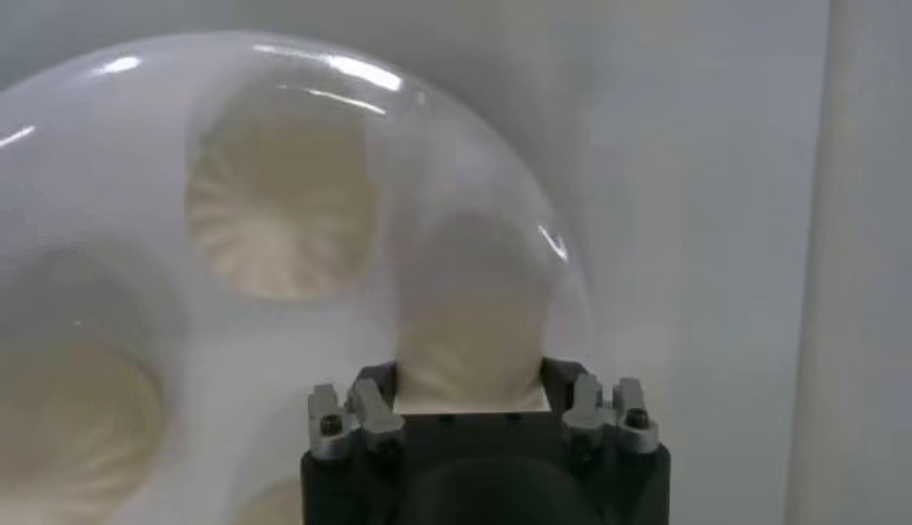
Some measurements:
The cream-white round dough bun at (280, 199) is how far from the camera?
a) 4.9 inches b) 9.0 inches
b) 9.0 inches

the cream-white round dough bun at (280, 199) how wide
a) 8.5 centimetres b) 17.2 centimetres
a) 8.5 centimetres

